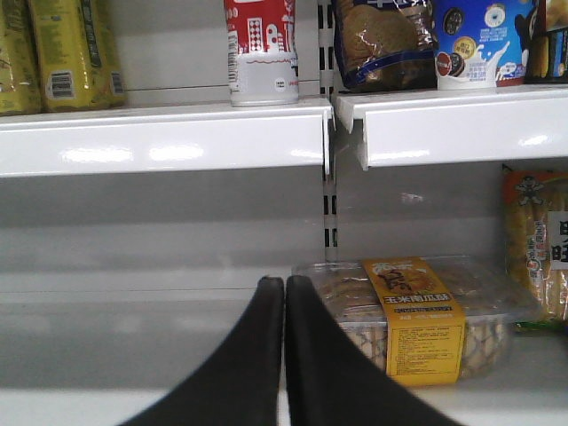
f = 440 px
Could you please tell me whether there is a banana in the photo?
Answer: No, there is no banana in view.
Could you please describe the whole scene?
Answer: The photo shows a light-coloured shelving unit holding packaged goods. The upper shelves hold yellow packages, a red and white container, a dark bag and a blue and white container. Below, there is a clear pack with an orange-yellow label and a colourful bag at the right, while dark gripper fingers reach in from the bottom edge.
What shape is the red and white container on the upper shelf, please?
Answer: Roughly cylindrical.
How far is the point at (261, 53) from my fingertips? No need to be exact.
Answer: ~233 mm
